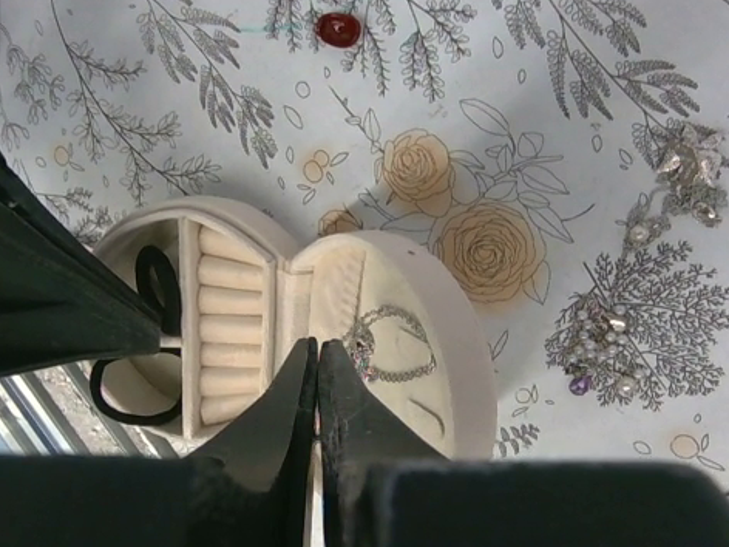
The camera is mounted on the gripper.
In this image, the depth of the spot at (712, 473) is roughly 22.3 cm.
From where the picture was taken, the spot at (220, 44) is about 24.4 cm away.
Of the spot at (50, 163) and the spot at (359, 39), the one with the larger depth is the spot at (50, 163).
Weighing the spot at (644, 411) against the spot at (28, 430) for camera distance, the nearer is the spot at (644, 411).
